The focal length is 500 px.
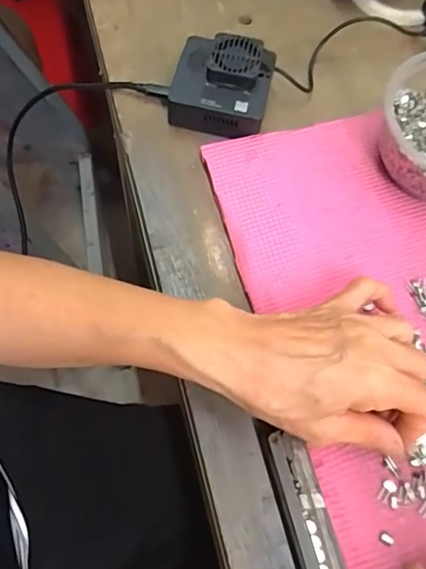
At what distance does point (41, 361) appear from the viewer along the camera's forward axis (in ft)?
1.08

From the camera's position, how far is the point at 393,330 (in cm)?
31.6

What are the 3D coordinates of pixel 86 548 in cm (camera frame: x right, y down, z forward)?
(-13.2, 26.8, 53.6)

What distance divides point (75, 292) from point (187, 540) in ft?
1.18

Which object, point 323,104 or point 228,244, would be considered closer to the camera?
point 228,244

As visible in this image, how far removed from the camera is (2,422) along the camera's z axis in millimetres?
536

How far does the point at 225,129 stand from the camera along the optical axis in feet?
1.32

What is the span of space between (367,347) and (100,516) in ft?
1.29

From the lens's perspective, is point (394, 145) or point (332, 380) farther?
point (394, 145)

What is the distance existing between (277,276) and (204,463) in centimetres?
13.6

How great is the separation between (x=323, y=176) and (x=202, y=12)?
200 mm

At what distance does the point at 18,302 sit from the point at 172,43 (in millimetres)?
282

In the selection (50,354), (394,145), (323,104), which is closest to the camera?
(50,354)

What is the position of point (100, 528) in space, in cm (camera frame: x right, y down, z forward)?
(-11.9, 25.4, 54.6)

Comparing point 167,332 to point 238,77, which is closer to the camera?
point 167,332

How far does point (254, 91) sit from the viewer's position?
39.0 centimetres

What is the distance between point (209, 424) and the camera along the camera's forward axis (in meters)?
0.35

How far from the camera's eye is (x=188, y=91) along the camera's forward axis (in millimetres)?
387

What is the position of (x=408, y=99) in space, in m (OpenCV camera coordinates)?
(0.150, -0.143, 0.390)

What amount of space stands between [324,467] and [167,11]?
0.40 meters

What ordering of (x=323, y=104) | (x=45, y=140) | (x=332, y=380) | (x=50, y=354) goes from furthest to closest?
(x=45, y=140) > (x=323, y=104) > (x=50, y=354) > (x=332, y=380)

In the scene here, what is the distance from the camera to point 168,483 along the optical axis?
1.866ft

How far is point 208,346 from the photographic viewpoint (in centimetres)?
28.5
